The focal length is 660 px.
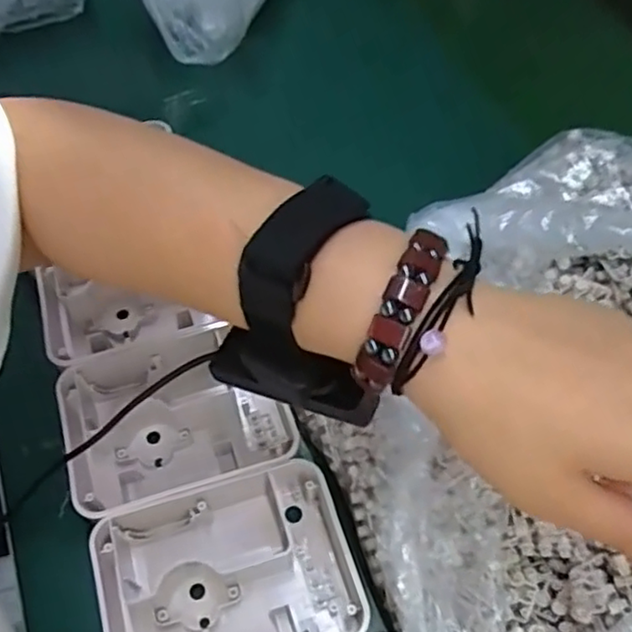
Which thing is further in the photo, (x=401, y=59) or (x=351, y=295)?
(x=401, y=59)

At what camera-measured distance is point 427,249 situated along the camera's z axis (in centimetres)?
22.0

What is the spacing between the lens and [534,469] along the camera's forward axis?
0.694 feet

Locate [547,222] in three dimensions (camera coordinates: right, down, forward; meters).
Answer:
(0.116, -0.046, 0.340)

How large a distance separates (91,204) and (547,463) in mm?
194

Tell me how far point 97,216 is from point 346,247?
0.106 meters

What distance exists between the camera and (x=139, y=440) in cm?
39.9

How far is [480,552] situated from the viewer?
1.050 feet

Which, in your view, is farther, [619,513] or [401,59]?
[401,59]

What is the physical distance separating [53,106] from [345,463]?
8.97 inches

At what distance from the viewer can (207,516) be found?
369 millimetres

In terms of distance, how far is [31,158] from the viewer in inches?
10.37

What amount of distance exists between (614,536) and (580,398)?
0.054 m

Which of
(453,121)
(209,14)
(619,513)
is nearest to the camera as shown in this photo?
(619,513)

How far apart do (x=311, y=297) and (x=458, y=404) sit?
0.059 m

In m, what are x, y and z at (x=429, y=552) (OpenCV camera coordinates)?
(0.054, 0.112, 0.308)

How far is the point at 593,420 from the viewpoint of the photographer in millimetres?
197

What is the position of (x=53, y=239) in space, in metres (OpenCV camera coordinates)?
(-0.111, -0.032, 0.274)

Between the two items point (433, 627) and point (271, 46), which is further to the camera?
point (271, 46)

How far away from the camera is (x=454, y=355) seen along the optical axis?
0.204m

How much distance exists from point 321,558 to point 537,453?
194 mm

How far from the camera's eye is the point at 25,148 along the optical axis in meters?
0.262

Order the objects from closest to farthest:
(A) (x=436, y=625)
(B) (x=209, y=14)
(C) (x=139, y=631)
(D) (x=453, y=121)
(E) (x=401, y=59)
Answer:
(A) (x=436, y=625)
(C) (x=139, y=631)
(B) (x=209, y=14)
(E) (x=401, y=59)
(D) (x=453, y=121)
